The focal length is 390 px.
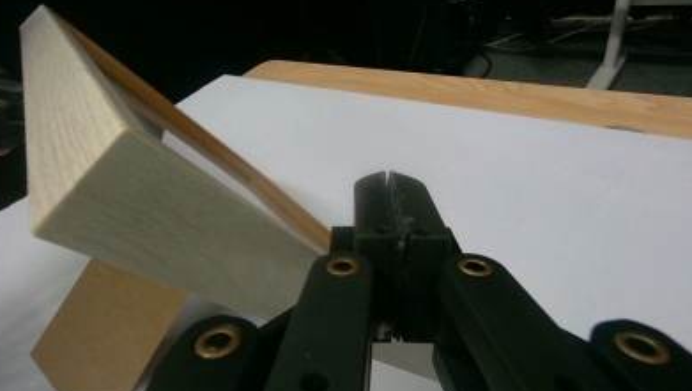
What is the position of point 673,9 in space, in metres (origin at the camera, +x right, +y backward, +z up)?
(1.336, -1.540, 0.759)

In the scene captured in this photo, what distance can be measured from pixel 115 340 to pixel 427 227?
0.230 m

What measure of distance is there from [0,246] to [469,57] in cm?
181.0

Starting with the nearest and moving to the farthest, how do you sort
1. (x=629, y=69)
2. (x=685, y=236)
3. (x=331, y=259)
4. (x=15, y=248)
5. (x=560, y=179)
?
(x=331, y=259) → (x=685, y=236) → (x=560, y=179) → (x=15, y=248) → (x=629, y=69)

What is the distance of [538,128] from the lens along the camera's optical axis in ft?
1.107

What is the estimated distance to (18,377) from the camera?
0.874 feet

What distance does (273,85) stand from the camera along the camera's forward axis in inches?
21.44

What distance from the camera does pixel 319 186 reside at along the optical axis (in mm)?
348

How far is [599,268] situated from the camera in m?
0.227

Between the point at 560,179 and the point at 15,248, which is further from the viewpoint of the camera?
the point at 15,248

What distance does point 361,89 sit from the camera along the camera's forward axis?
503 millimetres

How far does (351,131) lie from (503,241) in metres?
0.203

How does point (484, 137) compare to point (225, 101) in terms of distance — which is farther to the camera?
point (225, 101)

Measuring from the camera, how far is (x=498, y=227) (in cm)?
26.7

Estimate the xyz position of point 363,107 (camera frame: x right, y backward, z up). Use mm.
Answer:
(20, -438, 101)

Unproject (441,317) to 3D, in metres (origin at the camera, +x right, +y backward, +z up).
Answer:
(0.019, -0.076, -0.024)

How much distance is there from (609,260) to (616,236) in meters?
0.022

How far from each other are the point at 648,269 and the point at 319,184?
0.796 feet

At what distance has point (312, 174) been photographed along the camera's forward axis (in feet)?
1.194

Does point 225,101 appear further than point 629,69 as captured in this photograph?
No

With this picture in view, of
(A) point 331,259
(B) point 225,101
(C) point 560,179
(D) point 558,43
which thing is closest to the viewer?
(A) point 331,259

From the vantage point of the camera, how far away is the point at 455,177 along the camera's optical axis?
31.5 centimetres

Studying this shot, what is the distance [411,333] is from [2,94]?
23.0 cm
